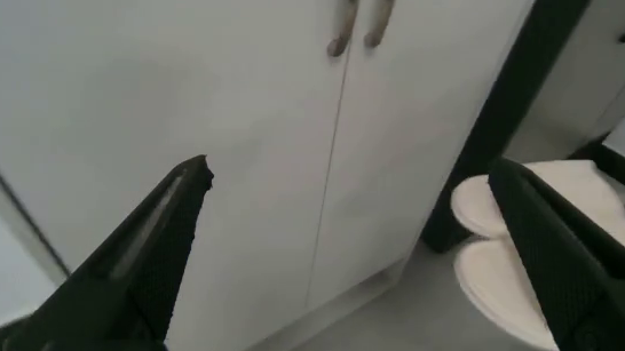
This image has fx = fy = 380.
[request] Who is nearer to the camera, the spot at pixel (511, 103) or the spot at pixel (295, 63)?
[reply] spot at pixel (295, 63)
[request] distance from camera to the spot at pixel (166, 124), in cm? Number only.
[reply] 24.2
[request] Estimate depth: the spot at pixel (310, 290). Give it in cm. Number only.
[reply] 48.1
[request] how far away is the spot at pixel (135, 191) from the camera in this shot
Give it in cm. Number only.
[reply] 25.0
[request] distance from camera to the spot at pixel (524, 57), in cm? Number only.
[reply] 53.1
